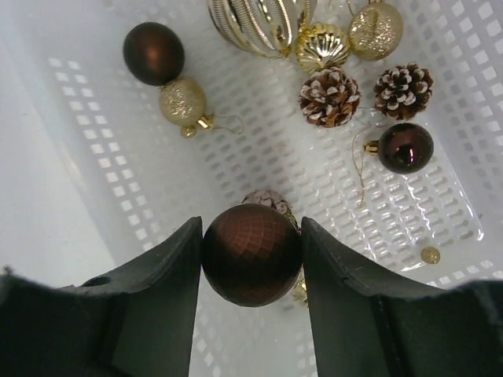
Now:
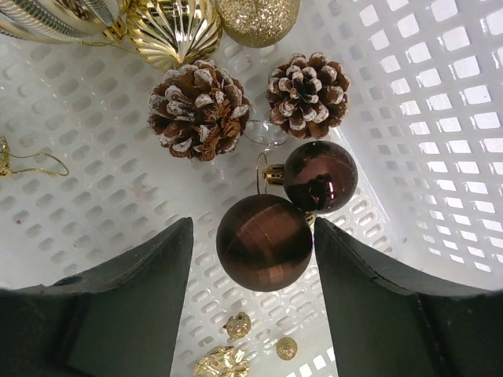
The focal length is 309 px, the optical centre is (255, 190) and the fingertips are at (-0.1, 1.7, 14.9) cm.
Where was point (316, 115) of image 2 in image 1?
[405, 98]
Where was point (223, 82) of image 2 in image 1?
[346, 80]
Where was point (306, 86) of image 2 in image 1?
[401, 80]
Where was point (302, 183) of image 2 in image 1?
[390, 149]
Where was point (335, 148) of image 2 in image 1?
[419, 128]
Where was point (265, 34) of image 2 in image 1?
[376, 51]
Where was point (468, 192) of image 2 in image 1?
out of view
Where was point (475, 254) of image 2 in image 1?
out of view
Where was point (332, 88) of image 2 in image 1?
[420, 82]
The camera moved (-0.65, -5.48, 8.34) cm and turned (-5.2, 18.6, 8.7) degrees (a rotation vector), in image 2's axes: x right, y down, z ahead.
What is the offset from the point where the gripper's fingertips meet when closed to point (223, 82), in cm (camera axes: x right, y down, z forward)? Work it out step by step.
In image 1: (346, 80)
Lens distortion: small
With the camera's turn undone = (346, 80) rotated by (5.2, -18.6, -8.7) degrees = (225, 46)
Shift in y = 46 − 82 = -36 px
Pixels from centre = 46 − 190 = -144 px
Depth = (focal length × move down − pixels from centre × move ahead) / shift = (309 × (-5.48) − (-144) × 8.34) / (-36) = (-1693.32 − (-1200.96)) / (-36) = -492.36 / (-36) = 13.7 cm
Right of the camera = (x − centre x) × depth / focal length = (223 − 255) × 13.7 / 309 = -1.4 cm
Down from the camera = (y − centre y) × depth / focal length = (82 − 190) × 13.7 / 309 = -4.8 cm
Offset = (right, down, depth) − fingertips = (-1.4, -4.8, 13.7) − (-0.1, 1.7, 14.9) = (-1.3, -6.5, -1.2) cm
Would closing now pinch that exact spot? no
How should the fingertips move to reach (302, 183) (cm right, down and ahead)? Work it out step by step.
In image 1: (390, 149)
Lens distortion: small
With the camera's turn undone = (390, 149) rotated by (5.2, -18.6, -8.7) degrees = (275, 113)
Shift in y = 113 − 183 = -70 px
Pixels from centre = 113 − 190 = -77 px
Depth = (focal length × move down − pixels from centre × move ahead) / shift = (309 × (-5.48) − (-77) × 8.34) / (-70) = (-1693.32 − (-642.18)) / (-70) = -1051.14 / (-70) = 15.0 cm
Right of the camera = (x − centre x) × depth / focal length = (302 − 255) × 15.0 / 309 = 2.3 cm
Down from the camera = (y − centre y) × depth / focal length = (183 − 190) × 15.0 / 309 = -0.3 cm
Offset = (right, down, depth) − fingertips = (2.3, -0.3, 15.0) − (-0.1, 1.7, 14.9) = (2.4, -2.0, 0.1) cm
Would closing now pinch that exact spot? no
